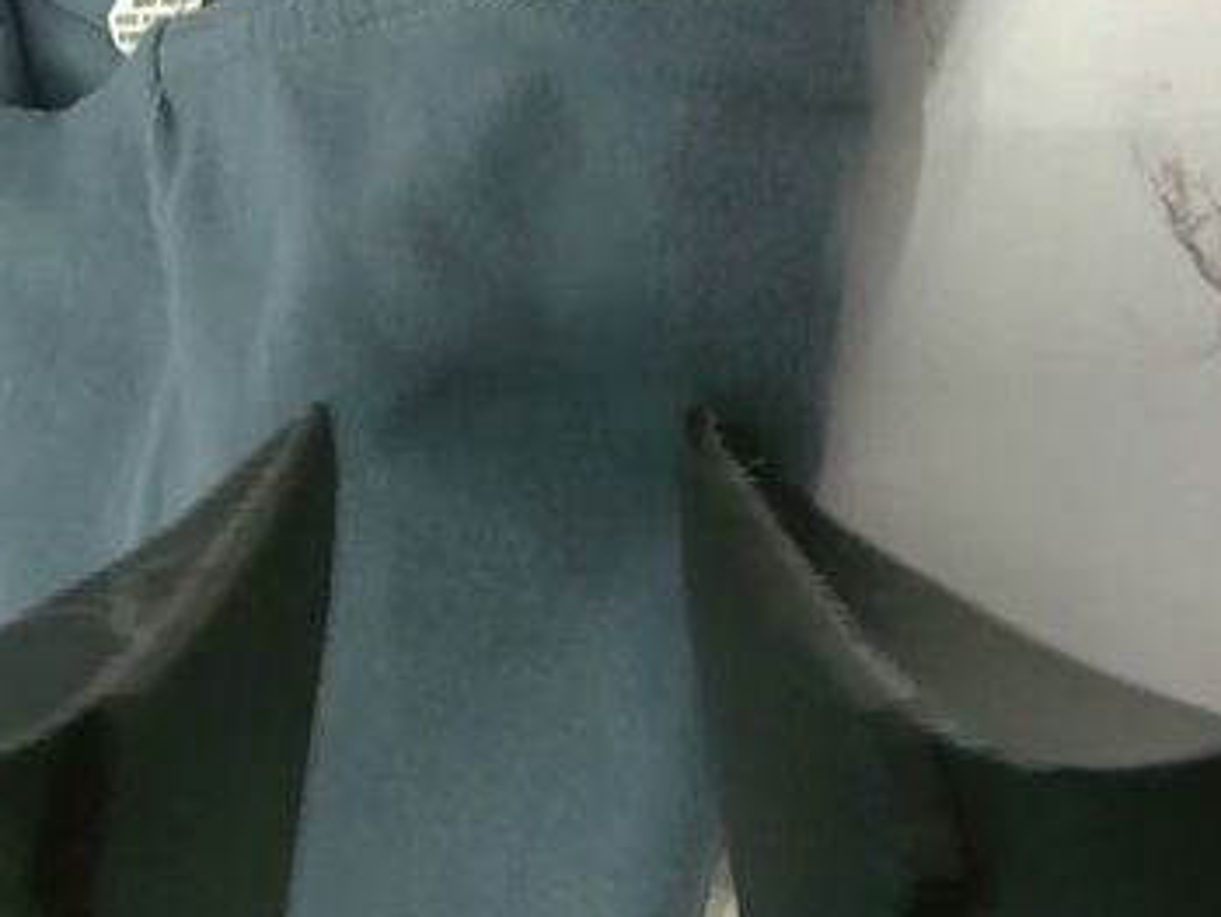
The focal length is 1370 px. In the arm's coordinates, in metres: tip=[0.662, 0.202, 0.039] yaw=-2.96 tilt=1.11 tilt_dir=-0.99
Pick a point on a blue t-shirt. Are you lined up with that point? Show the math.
Blue t-shirt: at (479, 165)
Spot straight below the gripper: (517, 454)
Offset right in the image ≈ 0.001 m
Offset up in the image ≈ 0.031 m
Image right, in the arm's axes = (cos(yaw), sin(yaw)) = (cos(-2.96), sin(-2.96)) = (-0.984, -0.181)
Image up, in the arm's axes = (-sin(yaw), cos(yaw)) = (0.181, -0.984)
Move = offset right * image right + offset up * image up = 0.001 * (-0.984, -0.181) + 0.031 * (0.181, -0.984) = (0.005, -0.031) m
Target = tip + move = (0.662, 0.202) + (0.005, -0.031) = (0.667, 0.171) m
Length of the move = sqrt(0.005^2 + (-0.031)^2) = 0.031 m
Lined up (within 0.02 m)? 0.031 >= 0.02, so no
